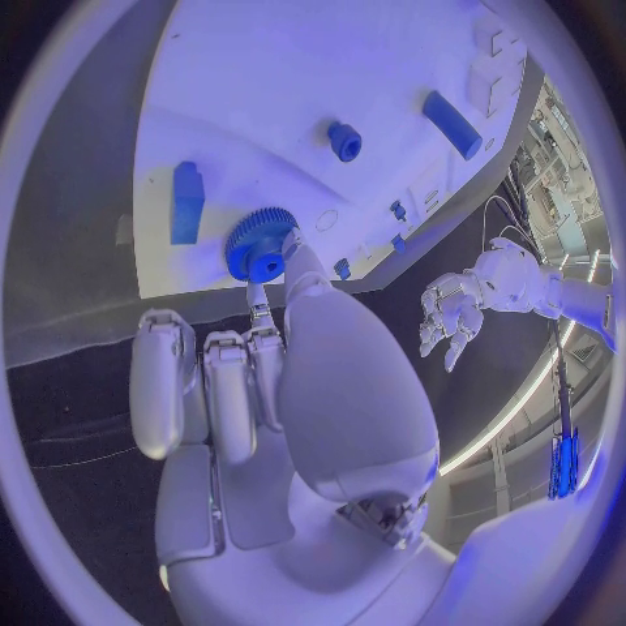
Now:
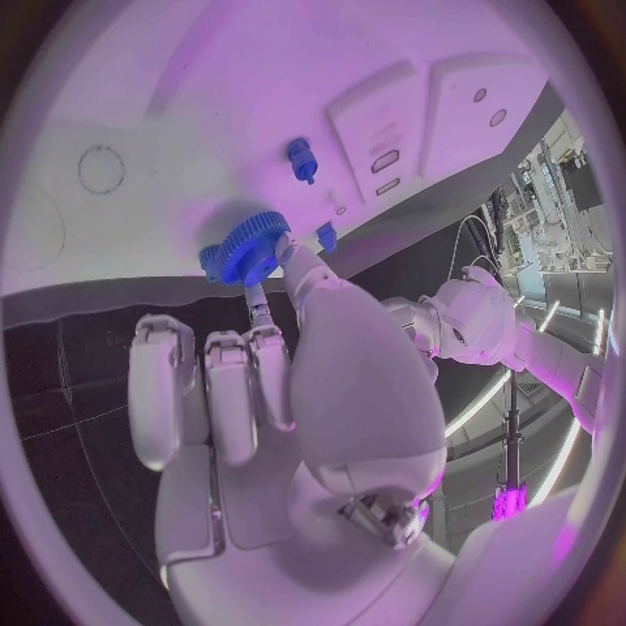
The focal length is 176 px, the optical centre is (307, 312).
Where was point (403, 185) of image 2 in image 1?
[440, 201]
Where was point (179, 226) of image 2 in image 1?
[336, 247]
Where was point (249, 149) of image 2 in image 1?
[378, 208]
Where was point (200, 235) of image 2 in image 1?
[341, 252]
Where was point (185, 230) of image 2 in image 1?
[337, 250]
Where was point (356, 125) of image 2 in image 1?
[420, 189]
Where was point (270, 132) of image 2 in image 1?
[387, 200]
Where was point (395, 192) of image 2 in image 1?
[436, 206]
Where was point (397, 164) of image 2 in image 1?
[436, 194]
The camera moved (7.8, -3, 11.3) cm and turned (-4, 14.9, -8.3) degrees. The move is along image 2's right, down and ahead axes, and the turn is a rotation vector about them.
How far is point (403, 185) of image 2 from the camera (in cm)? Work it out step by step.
Same point in image 1: (440, 201)
Lens distortion: too large to triangulate
Estimated depth ≈ 14.8 cm
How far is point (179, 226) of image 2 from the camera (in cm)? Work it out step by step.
Same point in image 1: (336, 247)
Lens distortion: too large to triangulate
Estimated depth ≈ 9.5 cm
